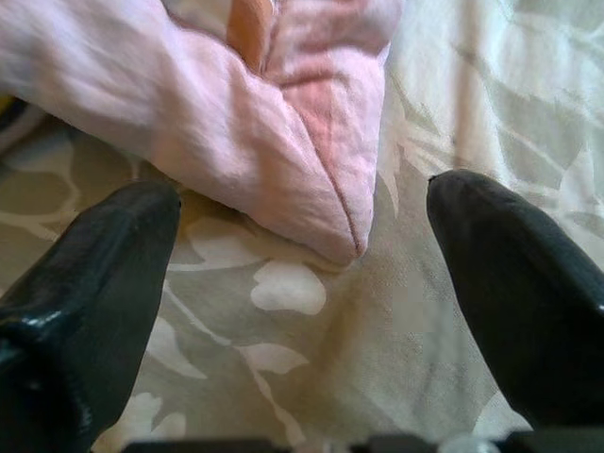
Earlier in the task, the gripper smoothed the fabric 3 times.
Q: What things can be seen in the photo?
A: Pink padded fabric, a leaf-patterned sheet and two black gripper fingers.
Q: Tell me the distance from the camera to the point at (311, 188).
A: 10.3 cm
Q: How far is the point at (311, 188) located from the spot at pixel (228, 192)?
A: 2.2 cm
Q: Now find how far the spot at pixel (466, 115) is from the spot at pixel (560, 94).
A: 3.4 cm
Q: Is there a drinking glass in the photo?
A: No, there is no drinking glass in view.
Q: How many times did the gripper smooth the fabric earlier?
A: 3 times.
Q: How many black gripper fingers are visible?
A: Two fingers.
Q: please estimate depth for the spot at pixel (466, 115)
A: 12.6 cm
